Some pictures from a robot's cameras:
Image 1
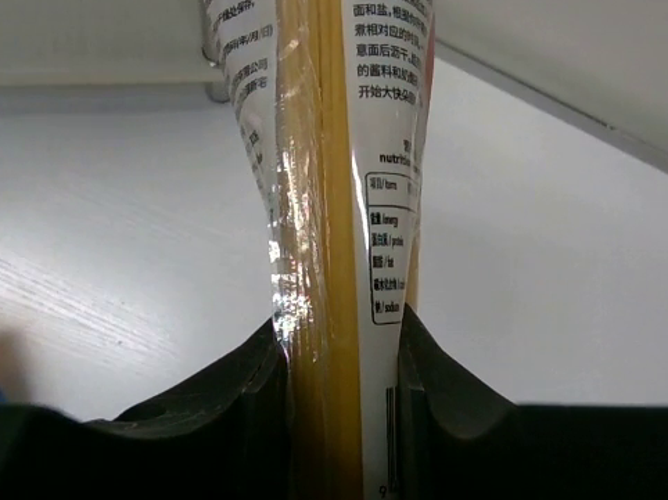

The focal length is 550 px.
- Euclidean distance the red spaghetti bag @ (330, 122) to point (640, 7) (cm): 45.2
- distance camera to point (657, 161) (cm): 58.9
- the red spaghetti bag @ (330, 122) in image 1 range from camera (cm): 10.5
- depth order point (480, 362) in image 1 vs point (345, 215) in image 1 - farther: point (480, 362) in image 1
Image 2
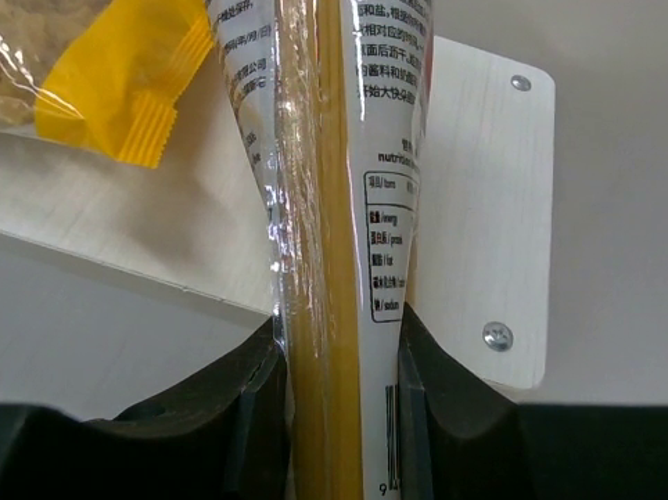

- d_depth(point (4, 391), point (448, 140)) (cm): 18.2
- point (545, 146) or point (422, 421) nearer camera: point (422, 421)
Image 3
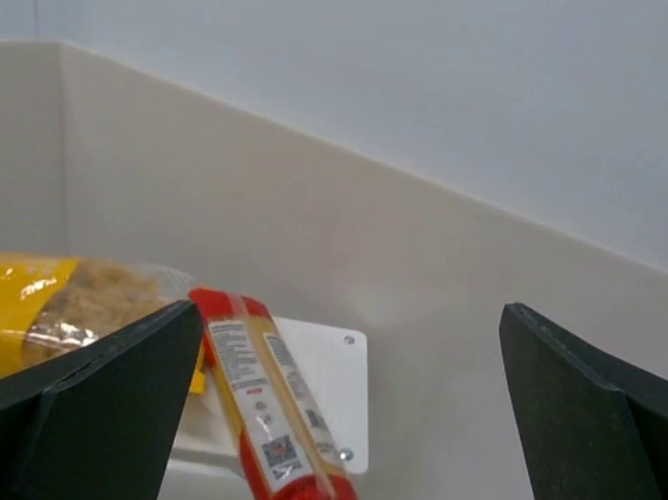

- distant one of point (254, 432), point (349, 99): point (349, 99)
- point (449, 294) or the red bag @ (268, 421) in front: red bag @ (268, 421)
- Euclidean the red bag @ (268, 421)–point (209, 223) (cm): 33.3
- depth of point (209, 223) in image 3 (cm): 70.8
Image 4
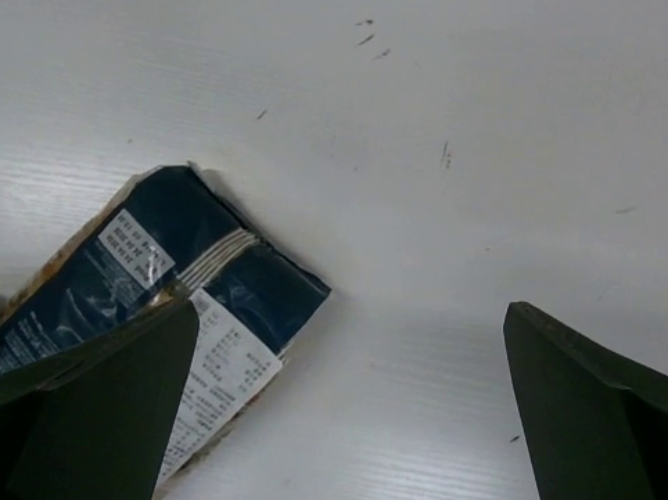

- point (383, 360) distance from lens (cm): 33.8
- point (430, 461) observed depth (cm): 33.7
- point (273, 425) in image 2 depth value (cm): 9.4
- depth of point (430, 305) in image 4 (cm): 33.7
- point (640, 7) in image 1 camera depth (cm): 43.2
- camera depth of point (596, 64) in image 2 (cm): 28.5
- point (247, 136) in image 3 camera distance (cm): 62.4
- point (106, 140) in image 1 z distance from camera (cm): 48.3
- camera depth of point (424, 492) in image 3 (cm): 68.0
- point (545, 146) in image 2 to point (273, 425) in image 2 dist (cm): 22.5
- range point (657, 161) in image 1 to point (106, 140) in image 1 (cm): 57.4
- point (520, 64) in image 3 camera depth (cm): 47.4
